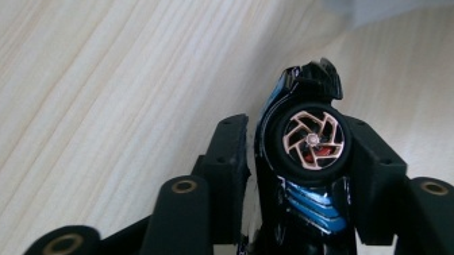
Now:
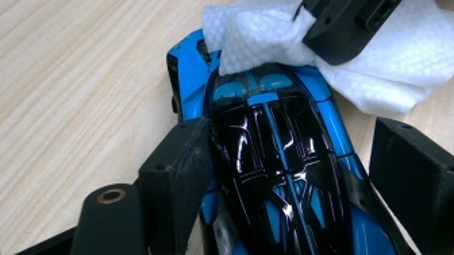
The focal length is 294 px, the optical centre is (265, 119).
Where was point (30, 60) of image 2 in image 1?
[108, 120]
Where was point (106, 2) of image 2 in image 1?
[168, 43]
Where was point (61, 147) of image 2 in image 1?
hidden
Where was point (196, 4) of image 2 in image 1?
[264, 41]
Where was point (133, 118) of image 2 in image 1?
hidden
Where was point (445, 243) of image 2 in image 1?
on the gripper
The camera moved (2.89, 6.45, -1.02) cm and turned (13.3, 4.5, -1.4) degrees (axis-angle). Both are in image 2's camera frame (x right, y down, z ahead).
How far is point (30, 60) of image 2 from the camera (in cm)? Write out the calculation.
Same point in image 1: (108, 120)
Lens distortion: small
Corrected for the turn = (108, 120) rotated by (-13.3, -4.5, 1.4) degrees = (71, 187)
Parallax in y = 187 - 60 = 127 px
Pixels from centre = 187 - 119 = 68 px
Depth = (focal length * move down - pixels from centre * move ahead) / parallax = (294 * 6.45 - 68 * (-1.02)) / 127 = (1896.3 - (-69.36)) / 127 = 1965.66 / 127 = 15.5 cm
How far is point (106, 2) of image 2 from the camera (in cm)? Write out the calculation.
Same point in image 1: (168, 43)
Lens distortion: small
Corrected for the turn = (168, 43) rotated by (-13.3, -4.5, 1.4) degrees = (146, 109)
Parallax in y = 109 - 2 = 107 px
Pixels from centre = 109 - 119 = -10 px
Depth = (focal length * move down - pixels from centre * move ahead) / parallax = (294 * 6.45 - (-10) * (-1.02)) / 107 = (1896.3 - 10.2) / 107 = 1886.1 / 107 = 17.6 cm
